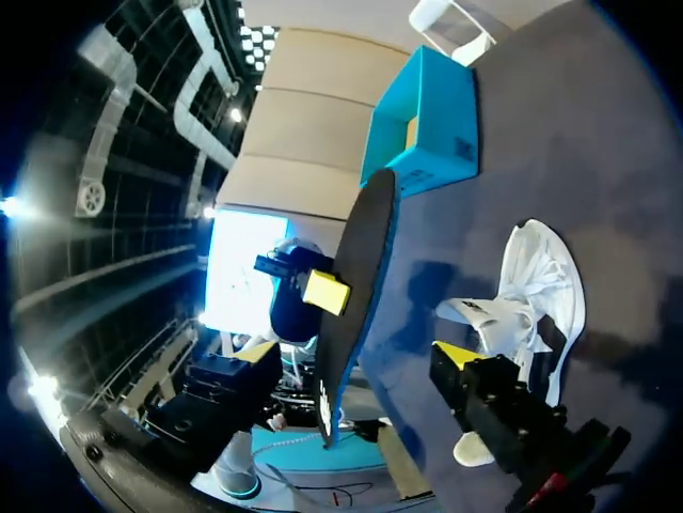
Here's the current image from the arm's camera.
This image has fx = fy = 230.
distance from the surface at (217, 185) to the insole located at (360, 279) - 653 centimetres
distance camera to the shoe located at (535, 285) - 16 centimetres
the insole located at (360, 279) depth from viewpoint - 14 centimetres
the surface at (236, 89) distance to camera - 387 centimetres
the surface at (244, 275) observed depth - 170 centimetres
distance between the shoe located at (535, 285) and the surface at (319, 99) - 251 centimetres
